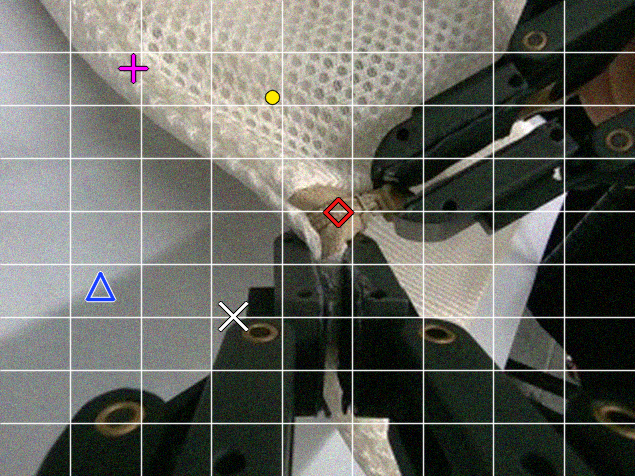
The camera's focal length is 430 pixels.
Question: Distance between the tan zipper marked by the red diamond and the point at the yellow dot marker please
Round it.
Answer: Measured point to point, the tan zipper marked by the red diamond and the point at the yellow dot marker are 0.05 metres apart.

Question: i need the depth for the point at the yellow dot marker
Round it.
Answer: The range from the camera to the point at the yellow dot marker is 0.12 metres.

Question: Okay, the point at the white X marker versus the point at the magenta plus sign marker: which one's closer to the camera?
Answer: Comparing the point at the white X marker with the point at the magenta plus sign marker, the nearer to the camera is the point at the magenta plus sign marker.

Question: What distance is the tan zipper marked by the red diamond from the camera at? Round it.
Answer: Relative to the camera, the tan zipper marked by the red diamond sits at a depth of 0.10 metres.

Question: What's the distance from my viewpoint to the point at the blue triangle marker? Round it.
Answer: Relative to the camera, the point at the blue triangle marker sits at a depth of 0.12 metres.

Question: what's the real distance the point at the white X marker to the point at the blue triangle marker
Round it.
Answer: Taking depth into account, the point at the white X marker and the point at the blue triangle marker are 0.04 metres apart.

